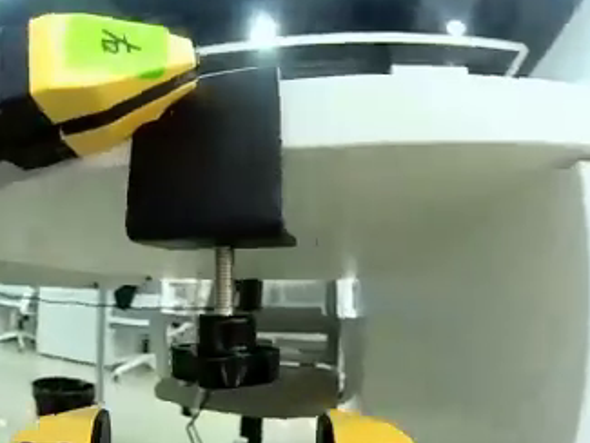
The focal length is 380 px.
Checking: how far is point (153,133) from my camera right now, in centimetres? 11.2 centimetres
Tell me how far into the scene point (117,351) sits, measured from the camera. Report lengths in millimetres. 2034 millimetres
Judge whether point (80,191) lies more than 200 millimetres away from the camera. no
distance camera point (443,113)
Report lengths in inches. 4.3 inches
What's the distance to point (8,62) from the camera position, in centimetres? 6.9 centimetres
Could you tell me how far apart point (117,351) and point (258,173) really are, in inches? 92.0 inches
